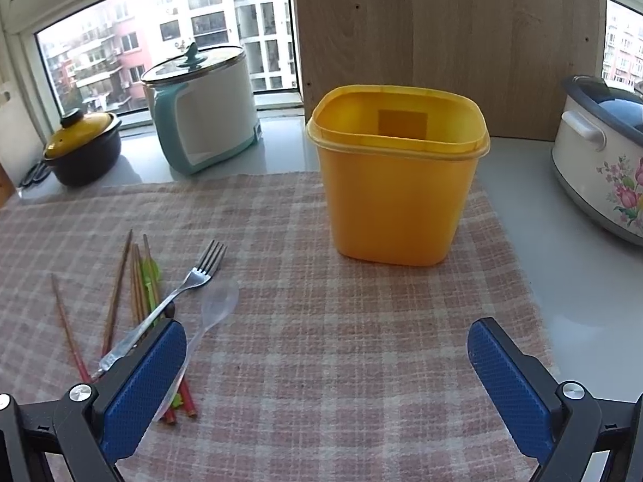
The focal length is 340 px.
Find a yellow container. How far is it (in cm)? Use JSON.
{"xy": [397, 188], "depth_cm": 25.1}
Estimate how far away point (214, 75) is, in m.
0.407
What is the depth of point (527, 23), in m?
0.399
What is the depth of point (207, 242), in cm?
36.1
